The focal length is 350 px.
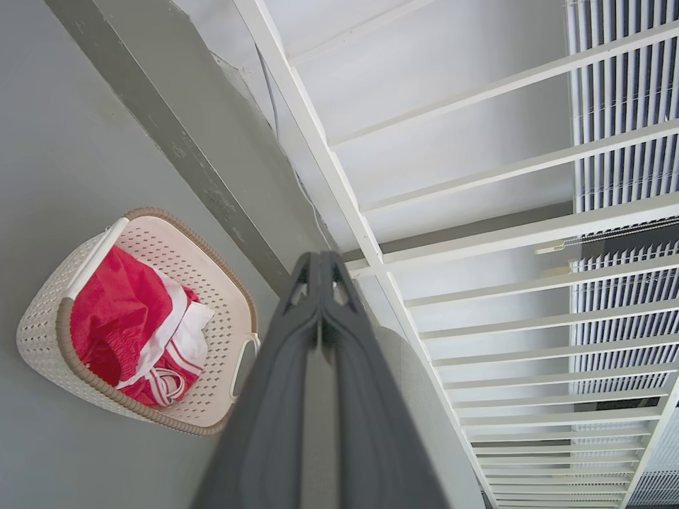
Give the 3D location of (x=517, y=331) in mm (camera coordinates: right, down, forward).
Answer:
(612, 266, 1245)

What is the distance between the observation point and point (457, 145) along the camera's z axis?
982 mm

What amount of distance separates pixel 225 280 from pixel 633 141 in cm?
80.4

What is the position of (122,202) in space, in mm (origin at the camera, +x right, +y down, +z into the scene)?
(-360, -87, 536)

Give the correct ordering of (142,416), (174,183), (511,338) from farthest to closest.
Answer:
(511,338) > (174,183) > (142,416)

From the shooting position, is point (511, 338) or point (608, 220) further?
point (511, 338)

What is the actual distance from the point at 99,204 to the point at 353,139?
50.4 cm

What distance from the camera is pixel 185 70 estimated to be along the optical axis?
2.117 feet

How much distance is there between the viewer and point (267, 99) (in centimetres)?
90.8

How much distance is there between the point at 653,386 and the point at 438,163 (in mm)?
1000

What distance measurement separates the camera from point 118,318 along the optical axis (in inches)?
16.20

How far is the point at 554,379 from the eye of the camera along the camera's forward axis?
1.273 metres

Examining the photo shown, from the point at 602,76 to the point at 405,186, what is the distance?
0.543 meters

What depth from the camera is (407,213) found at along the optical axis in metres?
1.152

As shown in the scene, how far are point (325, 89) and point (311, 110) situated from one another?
244mm

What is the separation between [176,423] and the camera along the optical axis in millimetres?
380

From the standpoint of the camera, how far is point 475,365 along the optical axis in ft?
4.522

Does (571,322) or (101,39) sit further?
(571,322)

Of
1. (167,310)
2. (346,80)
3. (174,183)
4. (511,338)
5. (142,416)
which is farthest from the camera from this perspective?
(511,338)

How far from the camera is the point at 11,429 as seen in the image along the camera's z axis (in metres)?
0.343

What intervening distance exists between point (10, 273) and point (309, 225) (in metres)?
0.757

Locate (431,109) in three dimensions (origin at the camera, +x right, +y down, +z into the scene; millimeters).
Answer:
(180, -287, 682)

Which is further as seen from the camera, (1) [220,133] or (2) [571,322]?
(2) [571,322]
